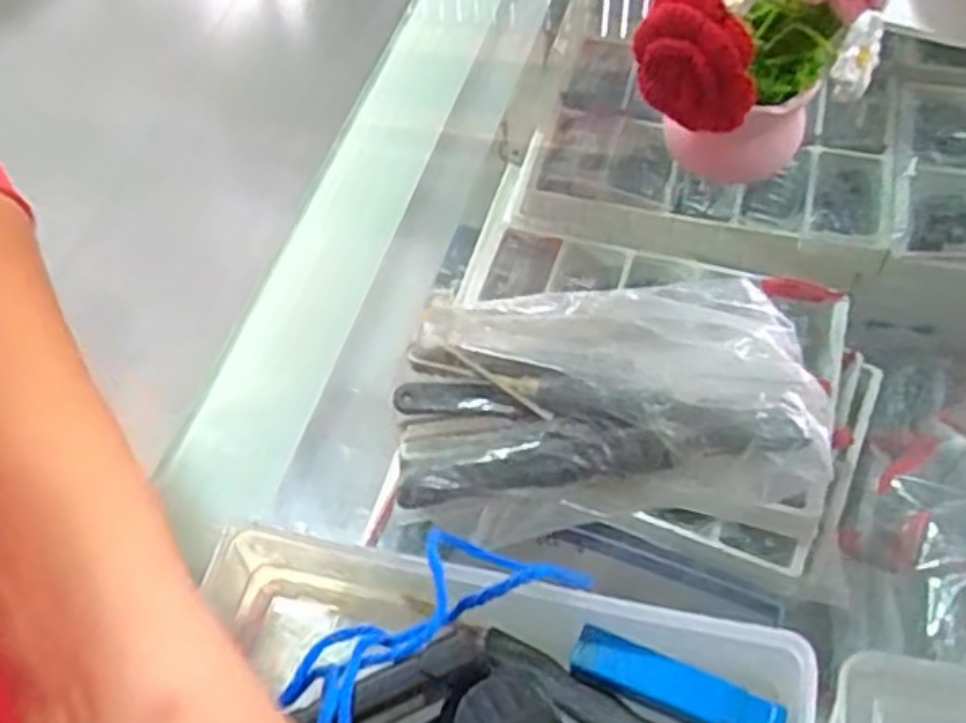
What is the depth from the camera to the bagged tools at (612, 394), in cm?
31.6
